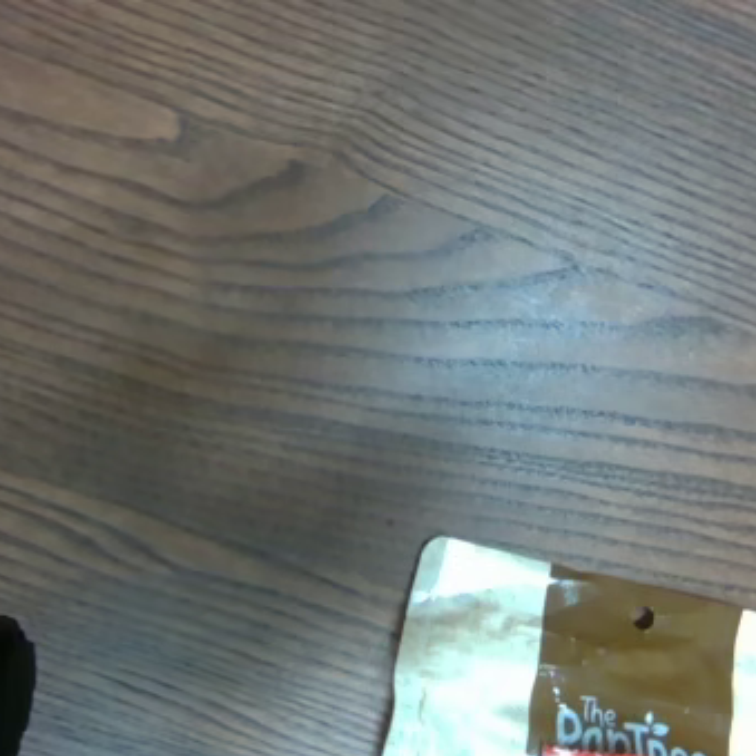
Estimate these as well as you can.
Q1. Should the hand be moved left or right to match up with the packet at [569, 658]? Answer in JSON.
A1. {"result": "right"}

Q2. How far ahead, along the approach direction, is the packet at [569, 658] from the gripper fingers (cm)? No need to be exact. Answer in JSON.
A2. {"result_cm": 11}

